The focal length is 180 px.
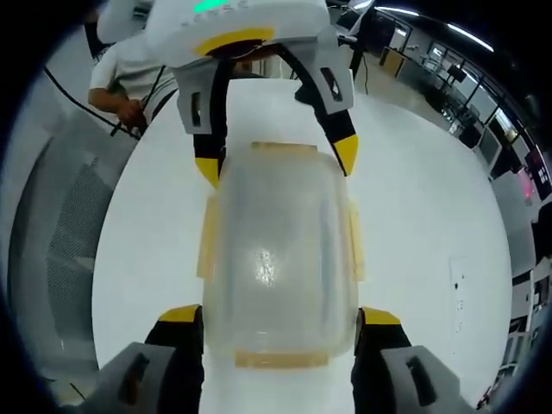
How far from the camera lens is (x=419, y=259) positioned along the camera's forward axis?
7.82 inches

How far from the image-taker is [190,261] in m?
0.185

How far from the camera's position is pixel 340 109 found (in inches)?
4.03

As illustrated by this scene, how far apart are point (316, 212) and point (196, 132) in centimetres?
13.0

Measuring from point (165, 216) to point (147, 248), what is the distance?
48 mm

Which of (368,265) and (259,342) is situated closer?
(259,342)

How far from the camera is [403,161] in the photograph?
0.889 feet

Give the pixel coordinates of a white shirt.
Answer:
(129,74)

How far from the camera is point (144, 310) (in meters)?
0.155

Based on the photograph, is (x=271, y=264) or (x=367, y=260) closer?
(x=271, y=264)

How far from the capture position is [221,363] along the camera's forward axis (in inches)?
5.38

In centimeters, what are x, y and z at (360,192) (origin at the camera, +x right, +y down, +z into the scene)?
(11.7, -3.8, 23.3)

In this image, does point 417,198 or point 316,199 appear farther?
point 417,198

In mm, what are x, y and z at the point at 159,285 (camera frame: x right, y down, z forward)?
(-136, 76, 170)

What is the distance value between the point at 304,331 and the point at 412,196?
0.870 feet

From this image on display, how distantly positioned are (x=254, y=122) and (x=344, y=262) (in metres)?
0.259

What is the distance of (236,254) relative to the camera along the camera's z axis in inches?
6.43

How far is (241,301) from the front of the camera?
150 mm
